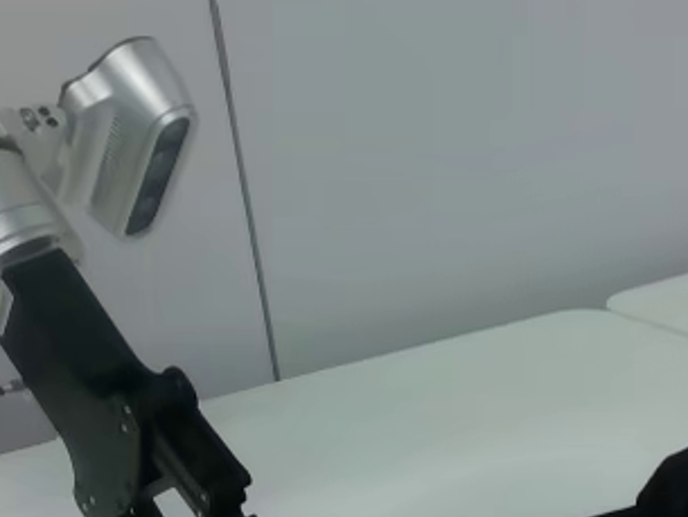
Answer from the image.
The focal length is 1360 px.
(1) Depth order question: does point (168, 319) come after point (648, 459) going away from the camera? Yes or no?
Solution: yes
(2) In this picture, how far from the camera is point (542, 326)? Tell me briefly.
Solution: Close to 34.5 in.
(3) What is the depth value of point (163, 226)? Tell me briefly.
Solution: Point (163, 226) sits about 34.8 in away.
(4) Let me know the depth of point (560, 23). Tell me briefly.
Solution: Point (560, 23) sits about 36.8 in away.
(5) Can you tell how far point (427, 7) is from the camera? Tell me briefly.
Solution: About 35.7 in.
(6) Quick one: depth of point (210, 366)? Tell me briefly.
Solution: It's 35.9 in away.
(7) Compute the norm of the vector from point (168, 319) to point (560, 23). Tell me briefly.
Solution: ~13.0 in
(8) Roughly how far is point (163, 226) from point (542, 326) in the actual scene? Tell me briefly.
Solution: 9.9 in or so.
